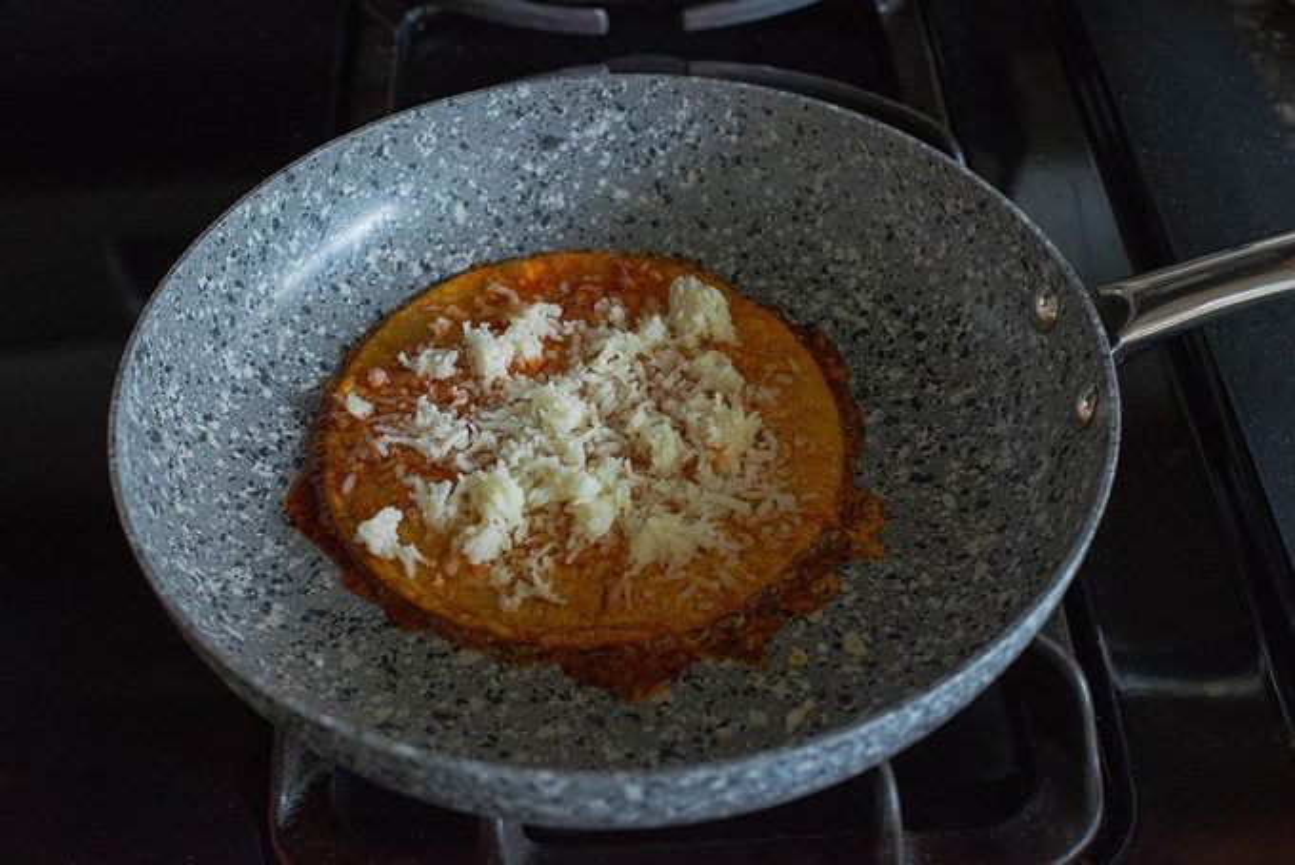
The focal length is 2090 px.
the shredded cheese pile @ (581, 444) depth from viewpoint = 577 mm.
the spot at (686, 523) distance to camera = 565 mm.
the spot at (103, 717) camera depth = 576 mm.
